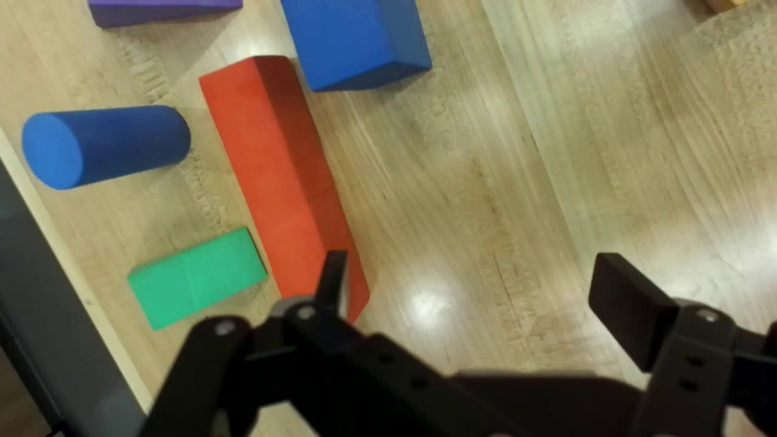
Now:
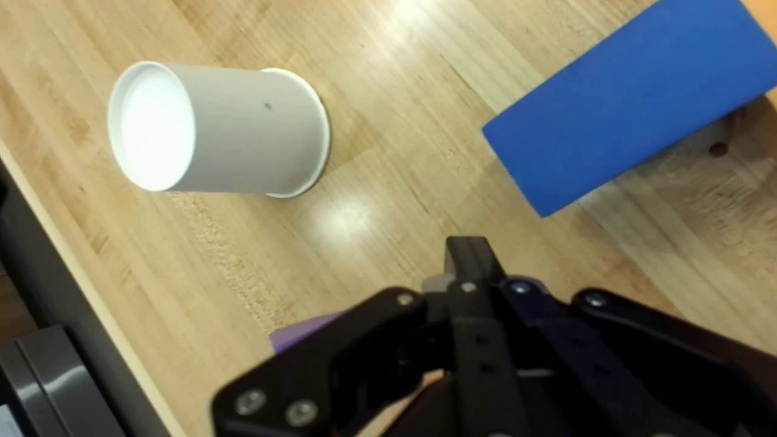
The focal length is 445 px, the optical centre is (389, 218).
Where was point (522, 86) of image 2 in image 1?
out of view
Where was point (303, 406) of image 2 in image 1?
on the gripper
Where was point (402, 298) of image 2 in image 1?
on the gripper
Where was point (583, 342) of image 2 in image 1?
on the gripper
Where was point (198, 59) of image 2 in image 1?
out of view
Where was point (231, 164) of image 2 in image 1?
out of view
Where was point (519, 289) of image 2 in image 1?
on the gripper
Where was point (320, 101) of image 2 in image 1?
out of view
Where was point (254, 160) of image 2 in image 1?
out of view
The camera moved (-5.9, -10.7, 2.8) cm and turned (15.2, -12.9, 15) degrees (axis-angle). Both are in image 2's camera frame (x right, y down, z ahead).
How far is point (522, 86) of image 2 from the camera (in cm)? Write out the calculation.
In image 1: out of view, so can't triangulate
Depth by eye ≈ 21.6 cm
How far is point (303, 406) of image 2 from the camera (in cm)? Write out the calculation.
In image 1: it moves with the camera, so can't triangulate
Depth by eye ≈ 8.5 cm
